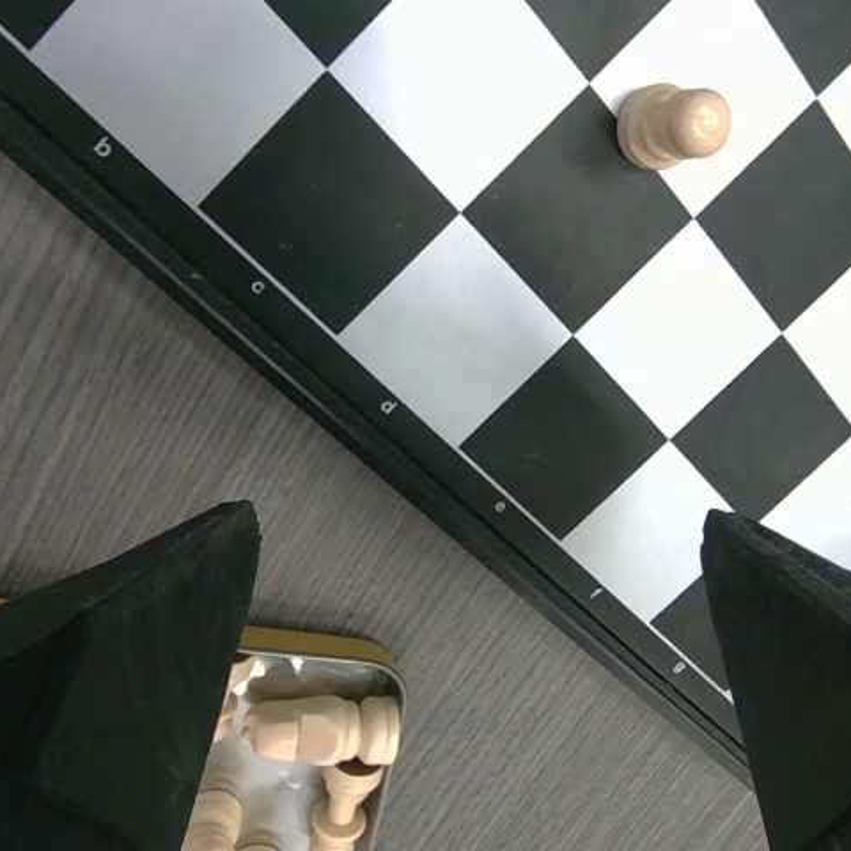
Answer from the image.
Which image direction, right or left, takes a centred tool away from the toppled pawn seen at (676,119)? left
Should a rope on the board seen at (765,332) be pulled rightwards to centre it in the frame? no
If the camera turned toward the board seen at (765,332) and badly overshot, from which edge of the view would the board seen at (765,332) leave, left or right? left
